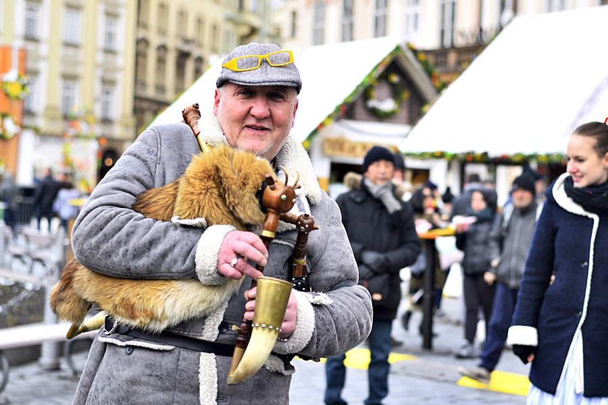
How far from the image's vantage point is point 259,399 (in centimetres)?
239

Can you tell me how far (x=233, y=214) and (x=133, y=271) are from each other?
29 cm

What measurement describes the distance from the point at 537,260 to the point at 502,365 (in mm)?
4741

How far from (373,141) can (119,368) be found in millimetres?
8833

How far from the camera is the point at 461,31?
25281 millimetres

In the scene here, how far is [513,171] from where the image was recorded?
2180 cm

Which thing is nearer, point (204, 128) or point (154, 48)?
point (204, 128)

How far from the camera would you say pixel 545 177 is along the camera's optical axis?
1972 centimetres

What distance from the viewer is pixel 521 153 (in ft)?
22.0

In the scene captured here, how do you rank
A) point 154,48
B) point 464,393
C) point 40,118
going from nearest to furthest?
point 464,393, point 40,118, point 154,48

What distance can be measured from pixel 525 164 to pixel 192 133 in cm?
903

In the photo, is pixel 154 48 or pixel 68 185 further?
pixel 154 48

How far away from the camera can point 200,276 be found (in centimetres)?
217

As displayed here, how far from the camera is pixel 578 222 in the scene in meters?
3.96

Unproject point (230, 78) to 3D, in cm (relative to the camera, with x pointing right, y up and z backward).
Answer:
(-20, 34, -239)

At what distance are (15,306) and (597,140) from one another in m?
6.25

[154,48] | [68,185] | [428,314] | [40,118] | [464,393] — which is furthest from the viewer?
[154,48]

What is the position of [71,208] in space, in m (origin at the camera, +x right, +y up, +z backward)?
(-5.42, -0.13, -20.12)

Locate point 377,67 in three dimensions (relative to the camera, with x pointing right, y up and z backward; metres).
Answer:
(0.82, 1.50, -9.63)

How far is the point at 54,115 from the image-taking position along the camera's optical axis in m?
45.7

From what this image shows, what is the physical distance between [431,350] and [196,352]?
7159 mm

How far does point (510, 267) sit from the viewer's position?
7.85m

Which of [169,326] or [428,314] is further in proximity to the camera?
[428,314]
